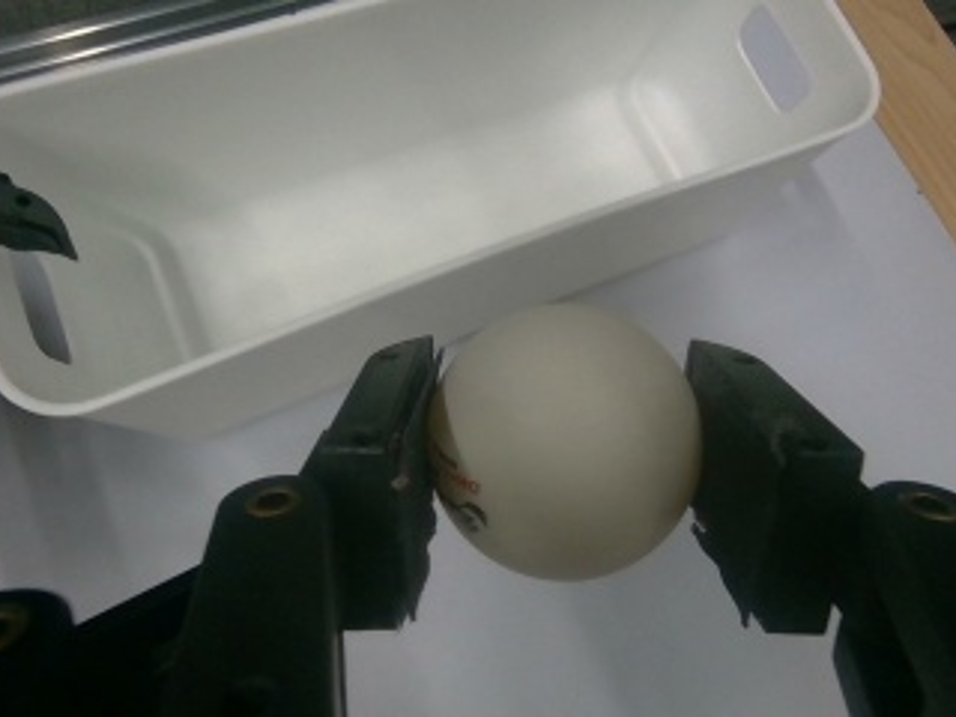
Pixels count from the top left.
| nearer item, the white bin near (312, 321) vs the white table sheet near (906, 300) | the white bin |
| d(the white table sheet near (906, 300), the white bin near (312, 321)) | 27.7 centimeters |
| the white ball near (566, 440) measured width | 3.5 centimeters |
